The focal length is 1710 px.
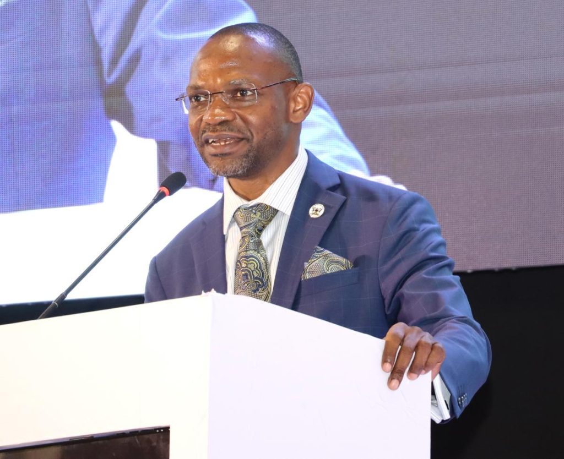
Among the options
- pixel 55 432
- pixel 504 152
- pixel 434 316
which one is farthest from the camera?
pixel 504 152

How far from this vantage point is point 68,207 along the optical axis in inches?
263

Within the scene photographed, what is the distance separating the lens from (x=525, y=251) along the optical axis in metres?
5.86

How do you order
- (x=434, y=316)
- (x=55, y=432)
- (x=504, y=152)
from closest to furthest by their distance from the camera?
(x=55, y=432) → (x=434, y=316) → (x=504, y=152)

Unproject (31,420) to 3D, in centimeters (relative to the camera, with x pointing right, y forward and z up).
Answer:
(-39, 267, -30)

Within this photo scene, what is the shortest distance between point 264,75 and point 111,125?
5.67 feet

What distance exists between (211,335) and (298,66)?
3214mm

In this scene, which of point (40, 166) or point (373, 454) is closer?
point (373, 454)

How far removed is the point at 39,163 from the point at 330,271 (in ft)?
8.20

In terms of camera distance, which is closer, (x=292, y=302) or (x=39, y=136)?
(x=292, y=302)

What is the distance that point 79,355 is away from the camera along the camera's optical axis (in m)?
2.57

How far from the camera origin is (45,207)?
6750 mm

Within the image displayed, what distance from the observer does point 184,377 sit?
2312 mm

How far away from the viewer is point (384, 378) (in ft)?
9.35

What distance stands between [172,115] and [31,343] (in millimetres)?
3948

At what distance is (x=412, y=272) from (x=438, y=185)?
158cm

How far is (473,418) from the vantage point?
632 centimetres

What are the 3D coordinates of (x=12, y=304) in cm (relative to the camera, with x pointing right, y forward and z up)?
(-102, 651, -28)

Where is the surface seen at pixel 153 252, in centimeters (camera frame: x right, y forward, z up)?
(-48, 637, -9)

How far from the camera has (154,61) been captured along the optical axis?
21.9ft

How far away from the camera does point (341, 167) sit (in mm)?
6246

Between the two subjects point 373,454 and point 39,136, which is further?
point 39,136

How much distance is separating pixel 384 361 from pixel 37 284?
3.86 meters
